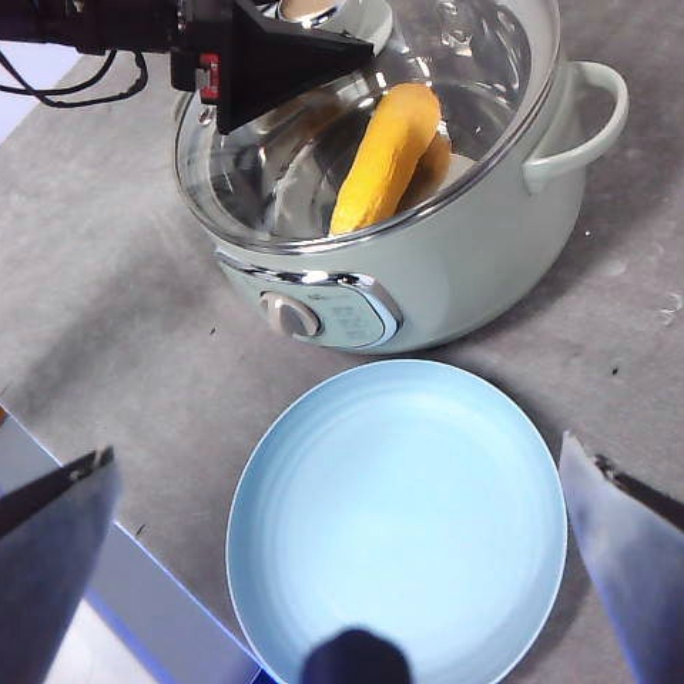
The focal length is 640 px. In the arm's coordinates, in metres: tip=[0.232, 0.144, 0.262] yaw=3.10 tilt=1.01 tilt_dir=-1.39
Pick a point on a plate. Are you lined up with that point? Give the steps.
Plate: at (399, 512)
Going straight down, the gripper lands at: (499, 651)
Offset right in the image ≈ -0.049 m
Offset up in the image ≈ 0.077 m
Image right, in the arm's axes = (cos(yaw), sin(yaw)) = (cos(3.10), sin(3.10)) = (-0.999, 0.042)
Image up, in the arm's axes = (-sin(yaw), cos(yaw)) = (-0.042, -0.999)
Move = offset right * image right + offset up * image up = -0.049 * (-0.999, 0.042) + 0.077 * (-0.042, -0.999) = (0.046, -0.079) m
Target = tip + move = (0.232, 0.144) + (0.046, -0.079) = (0.278, 0.065) m
Length of the move = sqrt(0.046^2 + (-0.079)^2) = 0.091 m
Lined up (within 0.02 m)? 0.091 >= 0.02, so no
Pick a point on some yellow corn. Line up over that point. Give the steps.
Yellow corn: at (399, 134)
Going straight down, the gripper lands at: (499, 651)
Offset right in the image ≈ -0.015 m
Offset up in the image ≈ 0.292 m
Image right, in the arm's axes = (cos(yaw), sin(yaw)) = (cos(3.10), sin(3.10)) = (-0.999, 0.042)
Image up, in the arm's axes = (-sin(yaw), cos(yaw)) = (-0.042, -0.999)
Move = offset right * image right + offset up * image up = -0.015 * (-0.999, 0.042) + 0.292 * (-0.042, -0.999) = (0.003, -0.292) m
Target = tip + move = (0.232, 0.144) + (0.003, -0.292) = (0.235, -0.148) m
Length of the move = sqrt(0.003^2 + (-0.292)^2) = 0.292 m
Lined up before moving (within 0.02 m)? 0.292 >= 0.02, so no
